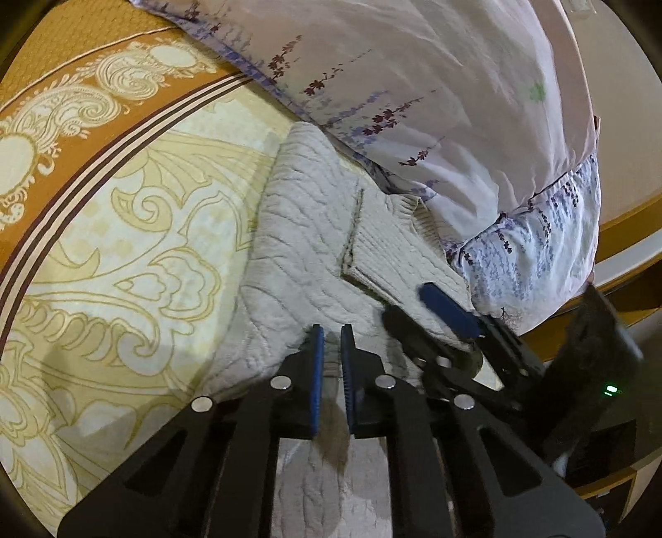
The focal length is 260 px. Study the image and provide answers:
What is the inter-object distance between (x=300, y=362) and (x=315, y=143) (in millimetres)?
128

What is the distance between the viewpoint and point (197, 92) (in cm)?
12.2

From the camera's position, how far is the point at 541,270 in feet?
1.056

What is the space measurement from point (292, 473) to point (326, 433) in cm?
2.6

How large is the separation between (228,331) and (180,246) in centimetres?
4.0

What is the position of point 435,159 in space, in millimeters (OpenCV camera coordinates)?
(104, -107, 220)

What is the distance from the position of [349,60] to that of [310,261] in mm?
151

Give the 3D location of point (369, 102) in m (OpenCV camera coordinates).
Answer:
(0.032, -0.134, 0.173)

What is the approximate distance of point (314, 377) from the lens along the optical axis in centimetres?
8.2

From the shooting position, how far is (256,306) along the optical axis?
0.097 metres

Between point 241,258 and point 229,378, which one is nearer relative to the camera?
point 229,378

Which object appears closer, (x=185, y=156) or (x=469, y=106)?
(x=185, y=156)

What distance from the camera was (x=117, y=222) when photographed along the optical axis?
0.240ft

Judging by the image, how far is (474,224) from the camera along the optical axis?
0.279m

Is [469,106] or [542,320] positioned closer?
[469,106]

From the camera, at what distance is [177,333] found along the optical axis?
80 mm

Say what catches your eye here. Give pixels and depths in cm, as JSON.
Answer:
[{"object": "sweater", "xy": [306, 248], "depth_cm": 12.4}]

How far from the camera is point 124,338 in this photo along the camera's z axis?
0.064 meters
